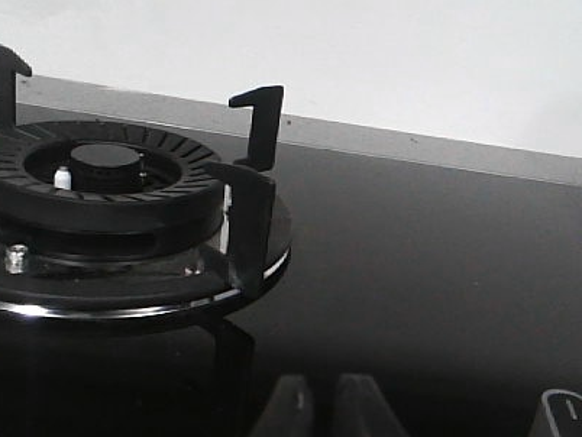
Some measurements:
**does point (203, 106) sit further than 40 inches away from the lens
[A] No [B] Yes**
A

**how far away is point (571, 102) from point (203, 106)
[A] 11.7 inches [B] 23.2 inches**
A

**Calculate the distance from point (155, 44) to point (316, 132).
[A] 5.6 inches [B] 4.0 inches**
A

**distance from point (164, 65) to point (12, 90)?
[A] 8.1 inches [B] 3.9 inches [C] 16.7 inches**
A

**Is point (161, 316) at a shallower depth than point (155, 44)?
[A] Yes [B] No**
A

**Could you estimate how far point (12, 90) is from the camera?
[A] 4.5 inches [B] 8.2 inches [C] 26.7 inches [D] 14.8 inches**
D

